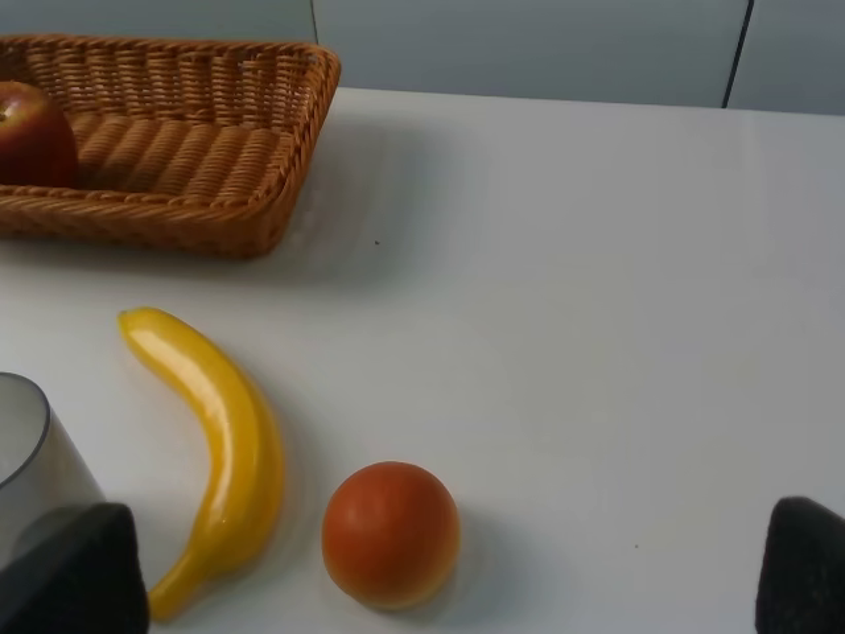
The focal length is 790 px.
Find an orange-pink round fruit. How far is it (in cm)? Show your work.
Position in the image: (390, 532)
Edges: (322, 536), (458, 536)
Size in the image = 458 - 322 = 136 px
True size ~ 5.9 cm
Depth = focal length * true size / size in the image = 790 * 5.9 / 136 = 34.3 cm
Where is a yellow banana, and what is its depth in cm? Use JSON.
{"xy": [223, 448], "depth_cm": 39.0}
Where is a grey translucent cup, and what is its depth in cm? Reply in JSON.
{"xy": [34, 457], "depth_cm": 32.0}
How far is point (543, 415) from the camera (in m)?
0.44
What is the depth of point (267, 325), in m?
0.49
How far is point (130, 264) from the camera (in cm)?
53.8
